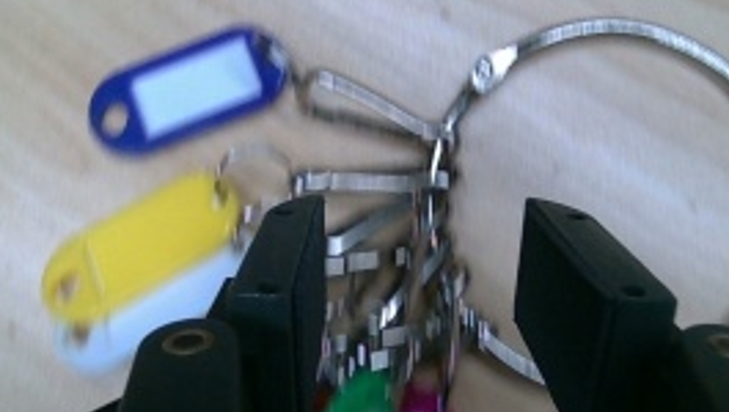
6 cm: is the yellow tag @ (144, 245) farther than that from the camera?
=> yes
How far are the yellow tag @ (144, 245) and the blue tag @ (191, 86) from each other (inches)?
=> It comes to 1.5 in.
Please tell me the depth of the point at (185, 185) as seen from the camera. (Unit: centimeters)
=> Roughly 13.7 cm from the viewpoint.
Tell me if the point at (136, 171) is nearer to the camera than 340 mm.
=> yes
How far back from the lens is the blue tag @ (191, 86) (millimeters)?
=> About 140 mm from the camera.
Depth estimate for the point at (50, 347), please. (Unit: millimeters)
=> 136 mm.
